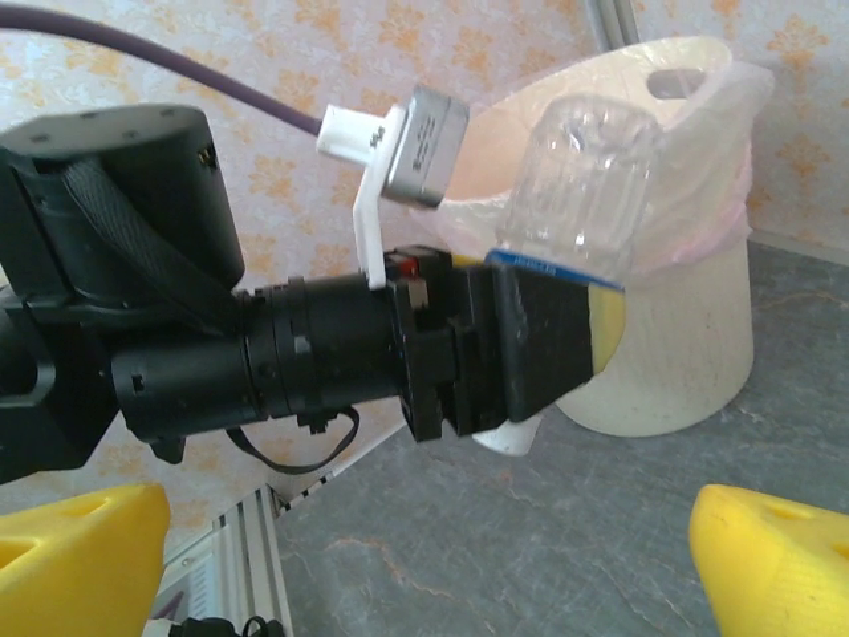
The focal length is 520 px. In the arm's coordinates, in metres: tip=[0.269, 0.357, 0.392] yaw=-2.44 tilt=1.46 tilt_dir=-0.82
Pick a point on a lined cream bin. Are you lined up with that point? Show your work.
Lined cream bin: pixel (679, 364)
Spot straight below the gripper: below the image
Error right in the image ~ 0.107 m
Error up in the image ~ 0.289 m
Image right, in the arm's axes = (cos(yaw), sin(yaw)) = (cos(-2.44), sin(-2.44)) = (-0.764, -0.645)
Image up, in the arm's axes = (-sin(yaw), cos(yaw)) = (0.645, -0.764)
Move = error right * image right + error up * image up = 0.107 * (-0.764, -0.645) + 0.289 * (0.645, -0.764) = (0.105, -0.290) m
Goal = tip + move = (0.269, 0.357) + (0.105, -0.290) = (0.374, 0.067) m
Length of the move = sqrt(0.105**2 + (-0.290)**2) = 0.308 m
Lined up (within 0.02 m)? 0.308 >= 0.02, so no
